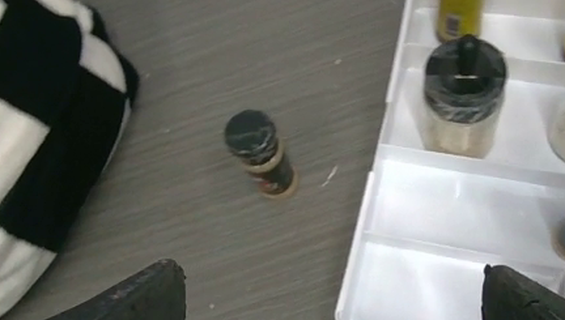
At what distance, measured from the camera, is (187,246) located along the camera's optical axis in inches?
21.05

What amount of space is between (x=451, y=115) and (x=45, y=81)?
0.31 meters

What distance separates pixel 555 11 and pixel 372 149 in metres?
0.22

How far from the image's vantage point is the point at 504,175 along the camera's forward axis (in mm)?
484

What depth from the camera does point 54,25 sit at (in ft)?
1.60

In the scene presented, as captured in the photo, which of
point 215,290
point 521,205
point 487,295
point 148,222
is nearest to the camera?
point 487,295

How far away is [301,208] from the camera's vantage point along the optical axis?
0.52 m

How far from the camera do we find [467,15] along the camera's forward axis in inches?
19.79

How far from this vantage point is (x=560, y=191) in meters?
0.47

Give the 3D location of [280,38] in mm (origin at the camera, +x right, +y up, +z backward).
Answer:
(0, 126, -605)

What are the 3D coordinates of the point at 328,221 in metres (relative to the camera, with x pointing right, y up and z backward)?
(0.043, -0.056, -0.514)

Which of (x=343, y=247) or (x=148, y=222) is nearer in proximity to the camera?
(x=343, y=247)

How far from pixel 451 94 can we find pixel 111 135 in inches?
12.36

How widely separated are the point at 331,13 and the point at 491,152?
8.82 inches

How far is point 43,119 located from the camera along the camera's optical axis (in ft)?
1.48

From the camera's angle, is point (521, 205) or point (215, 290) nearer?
point (521, 205)

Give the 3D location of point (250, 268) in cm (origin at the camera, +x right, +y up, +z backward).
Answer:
(-2.8, -9.9, -51.2)

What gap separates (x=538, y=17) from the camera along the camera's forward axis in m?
0.54

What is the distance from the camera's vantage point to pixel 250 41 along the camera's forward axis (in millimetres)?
612

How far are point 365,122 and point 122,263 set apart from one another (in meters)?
0.27

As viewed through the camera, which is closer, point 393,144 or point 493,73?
point 493,73

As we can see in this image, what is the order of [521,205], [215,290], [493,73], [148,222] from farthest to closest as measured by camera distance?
[148,222] → [215,290] → [521,205] → [493,73]

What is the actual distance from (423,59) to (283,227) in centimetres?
21.0
